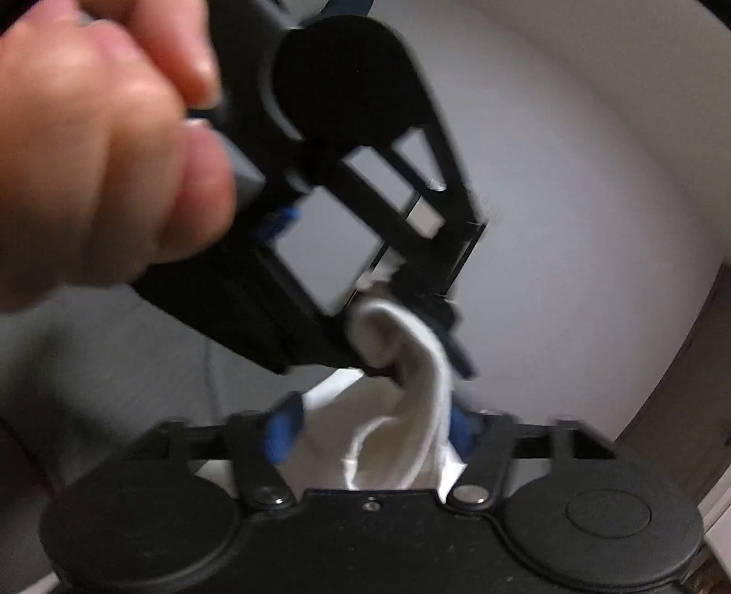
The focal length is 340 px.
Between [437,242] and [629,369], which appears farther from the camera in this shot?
[629,369]

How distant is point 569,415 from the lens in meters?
1.75

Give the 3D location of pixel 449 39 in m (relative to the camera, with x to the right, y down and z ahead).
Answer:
(0.380, -1.396, 1.243)

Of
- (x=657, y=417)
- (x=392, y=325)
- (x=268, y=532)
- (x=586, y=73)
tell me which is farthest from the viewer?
(x=657, y=417)

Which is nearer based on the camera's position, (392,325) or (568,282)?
(392,325)

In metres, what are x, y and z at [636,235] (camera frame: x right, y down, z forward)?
(1.477, -0.464, 1.441)

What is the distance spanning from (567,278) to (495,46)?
1.29 metres

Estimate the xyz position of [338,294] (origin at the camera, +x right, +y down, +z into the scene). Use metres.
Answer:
(-0.173, -0.117, 1.676)

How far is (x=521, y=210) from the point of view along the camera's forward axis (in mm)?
1485

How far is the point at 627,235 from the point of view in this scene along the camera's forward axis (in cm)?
144.9

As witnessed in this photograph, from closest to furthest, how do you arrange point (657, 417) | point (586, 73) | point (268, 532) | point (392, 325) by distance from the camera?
point (268, 532) < point (392, 325) < point (586, 73) < point (657, 417)

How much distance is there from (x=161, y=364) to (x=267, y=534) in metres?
0.26

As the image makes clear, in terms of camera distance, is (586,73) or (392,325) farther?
(586,73)

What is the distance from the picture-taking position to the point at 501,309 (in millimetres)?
1619

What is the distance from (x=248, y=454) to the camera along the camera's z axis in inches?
2.75

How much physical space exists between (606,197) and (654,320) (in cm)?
82.4

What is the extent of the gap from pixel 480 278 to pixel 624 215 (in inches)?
37.29

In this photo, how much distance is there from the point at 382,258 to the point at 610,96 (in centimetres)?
162.0

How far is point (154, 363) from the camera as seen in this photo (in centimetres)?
24.6

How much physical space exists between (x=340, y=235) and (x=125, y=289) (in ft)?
4.42

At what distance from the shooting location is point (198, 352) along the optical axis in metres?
0.29

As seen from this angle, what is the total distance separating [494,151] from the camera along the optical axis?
4.648 ft

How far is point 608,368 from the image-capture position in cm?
165.0
